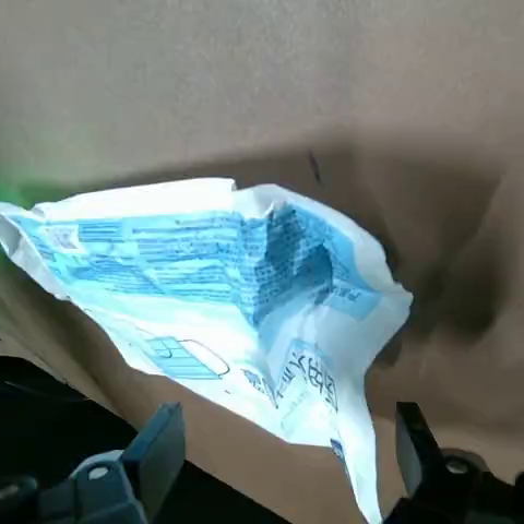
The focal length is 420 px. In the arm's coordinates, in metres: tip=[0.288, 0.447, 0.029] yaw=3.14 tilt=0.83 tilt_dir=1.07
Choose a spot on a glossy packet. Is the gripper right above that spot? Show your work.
Glossy packet: at (215, 295)
Where the gripper would land: (303, 393)
Offset right in the picture ≈ -0.032 m
Offset up in the picture ≈ 0.041 m
Picture right, in the arm's axes = (cos(yaw), sin(yaw)) = (cos(3.14), sin(3.14)) = (-1.000, 0.002)
Picture up, in the arm's axes = (-sin(yaw), cos(yaw)) = (-0.002, -1.000)
Move = offset right × picture right + offset up × picture up = -0.032 × (-1.000, 0.002) + 0.041 × (-0.002, -1.000) = (0.032, -0.041) m
New position = tip + move = (0.288, 0.447) + (0.032, -0.041) = (0.320, 0.406) m
Distance to move = √(0.032² + (-0.041)²) = 0.052 m
Lined up (within 0.02 m)? 0.052 ≥ 0.02, so no
